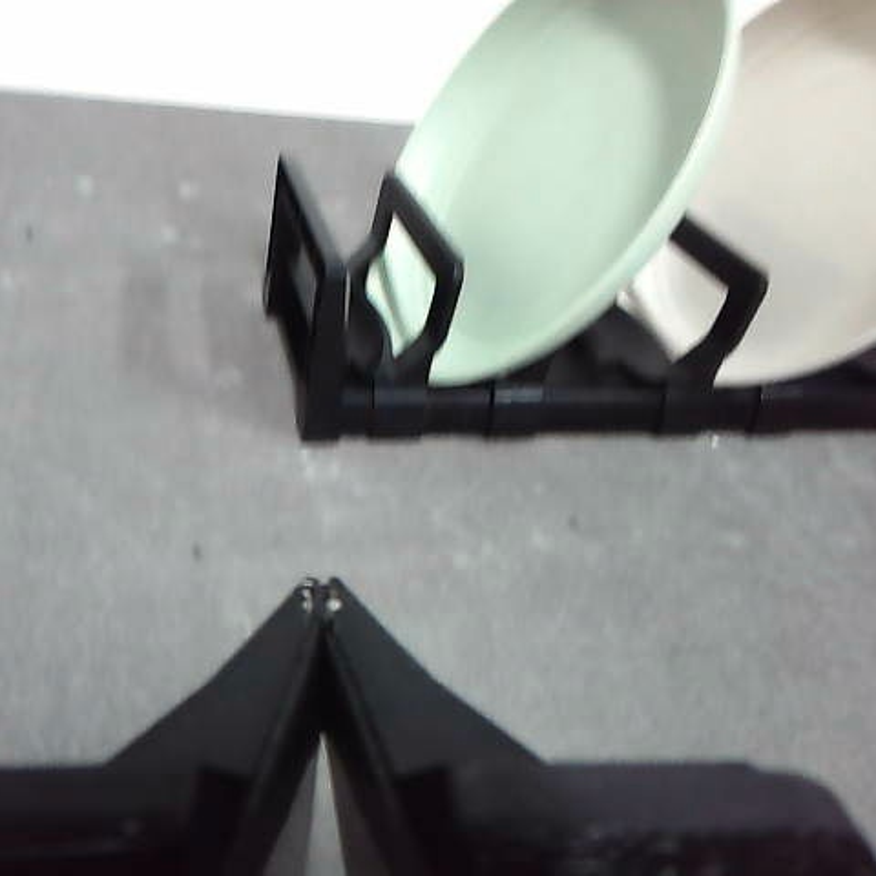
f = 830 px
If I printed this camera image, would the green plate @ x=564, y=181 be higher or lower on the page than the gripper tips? higher
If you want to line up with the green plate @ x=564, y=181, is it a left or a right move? right
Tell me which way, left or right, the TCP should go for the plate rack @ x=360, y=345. right
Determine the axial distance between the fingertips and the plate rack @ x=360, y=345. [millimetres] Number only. 243
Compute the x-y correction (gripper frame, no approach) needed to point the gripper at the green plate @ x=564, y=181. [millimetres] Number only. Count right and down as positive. [104, -50]
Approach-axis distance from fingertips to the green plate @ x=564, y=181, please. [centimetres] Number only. 25.4
